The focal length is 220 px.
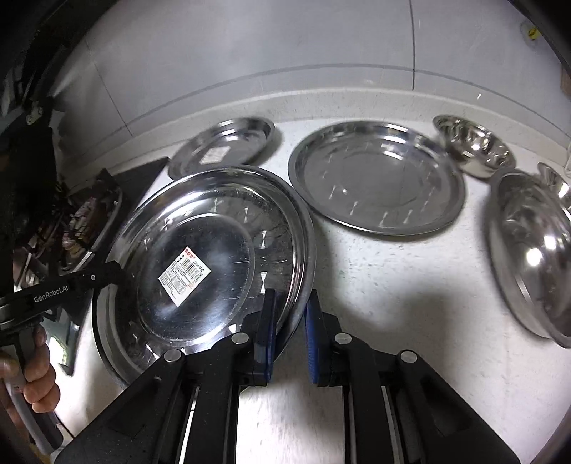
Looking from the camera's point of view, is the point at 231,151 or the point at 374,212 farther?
the point at 231,151

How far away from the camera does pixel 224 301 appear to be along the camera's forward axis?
0.14 meters

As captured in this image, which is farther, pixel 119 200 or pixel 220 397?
pixel 119 200

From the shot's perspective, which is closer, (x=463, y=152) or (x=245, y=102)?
(x=463, y=152)

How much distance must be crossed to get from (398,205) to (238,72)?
0.31 metres

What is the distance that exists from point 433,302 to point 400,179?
0.426 ft

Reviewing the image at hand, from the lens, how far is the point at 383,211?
181mm

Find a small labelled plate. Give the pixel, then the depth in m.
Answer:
(221, 146), 0.313 m

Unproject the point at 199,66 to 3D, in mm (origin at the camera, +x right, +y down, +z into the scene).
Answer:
(-149, -294, 262)

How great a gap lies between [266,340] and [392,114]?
357 mm

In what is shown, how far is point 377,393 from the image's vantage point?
48mm

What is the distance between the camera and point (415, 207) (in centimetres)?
17.6

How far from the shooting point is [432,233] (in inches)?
6.22

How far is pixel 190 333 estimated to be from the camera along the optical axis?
0.13 m

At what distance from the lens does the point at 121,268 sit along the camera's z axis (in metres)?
0.17

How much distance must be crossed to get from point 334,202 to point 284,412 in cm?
17.5

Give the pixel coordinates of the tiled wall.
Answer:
[285,43]

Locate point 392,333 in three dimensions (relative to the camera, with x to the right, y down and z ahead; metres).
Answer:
(0.070, 0.062, 0.125)

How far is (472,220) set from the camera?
153 millimetres

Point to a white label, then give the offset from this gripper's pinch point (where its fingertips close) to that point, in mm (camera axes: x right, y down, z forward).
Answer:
(197, 263), offset (-73, -18, 38)
